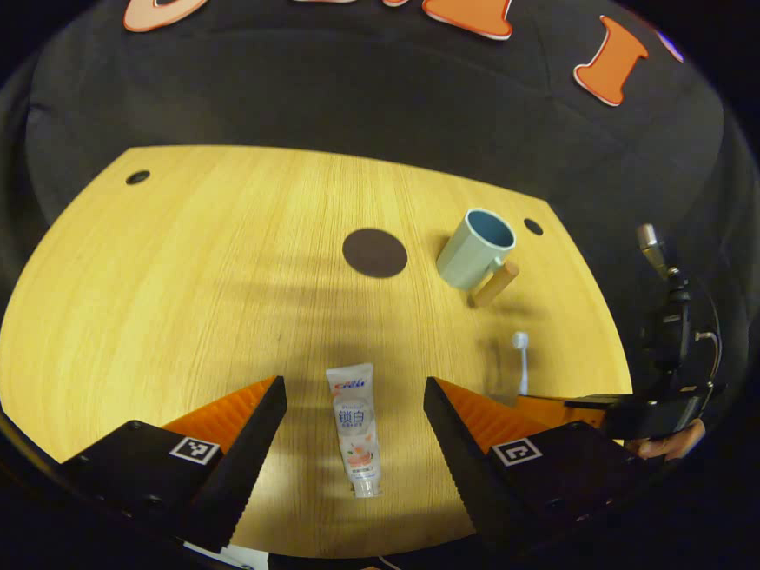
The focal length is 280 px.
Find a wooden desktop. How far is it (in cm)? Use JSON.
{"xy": [192, 292], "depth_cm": 32.4}
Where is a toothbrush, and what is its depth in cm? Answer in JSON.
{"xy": [521, 361], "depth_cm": 34.6}
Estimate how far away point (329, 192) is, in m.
0.51
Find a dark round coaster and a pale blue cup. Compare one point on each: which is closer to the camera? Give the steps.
Dark round coaster: pixel (374, 252), depth ≈ 42.8 cm
Pale blue cup: pixel (476, 248), depth ≈ 33.6 cm
Compare the depths: 33.6 < 42.8
Answer: pale blue cup
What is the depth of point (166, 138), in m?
0.52
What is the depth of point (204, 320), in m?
0.31
